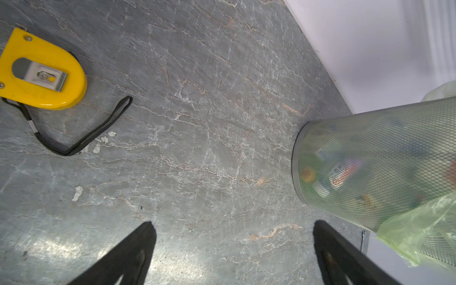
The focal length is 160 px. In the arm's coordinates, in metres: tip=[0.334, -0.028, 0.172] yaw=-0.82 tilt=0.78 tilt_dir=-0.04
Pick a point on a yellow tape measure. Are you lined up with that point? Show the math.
Yellow tape measure: pixel (40, 71)
Going straight down, the gripper lands at: (165, 183)
Error right in the picture ≈ -0.114 m
Error up in the picture ≈ 0.111 m
Picture right, in the arm's axes = (cos(yaw), sin(yaw)) = (cos(-0.82), sin(-0.82)) = (0.682, -0.731)
Picture up, in the arm's axes = (-sin(yaw), cos(yaw)) = (0.731, 0.682)
Move = error right · picture right + error up · picture up = -0.114 · (0.682, -0.731) + 0.111 · (0.731, 0.682) = (0.003, 0.159) m
Goal = tip + move = (0.334, -0.028) + (0.003, 0.159) = (0.337, 0.131) m
Distance to move = √(0.003² + 0.159²) = 0.159 m
Lined up (within 0.02 m)? 0.159 ≥ 0.02, so no
